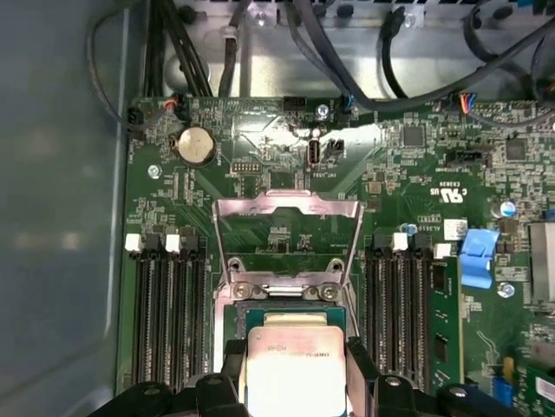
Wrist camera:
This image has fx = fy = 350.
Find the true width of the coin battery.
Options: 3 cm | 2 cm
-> 2 cm
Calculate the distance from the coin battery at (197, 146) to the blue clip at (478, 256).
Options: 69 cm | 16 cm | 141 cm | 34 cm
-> 16 cm
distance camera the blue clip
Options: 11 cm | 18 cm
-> 18 cm
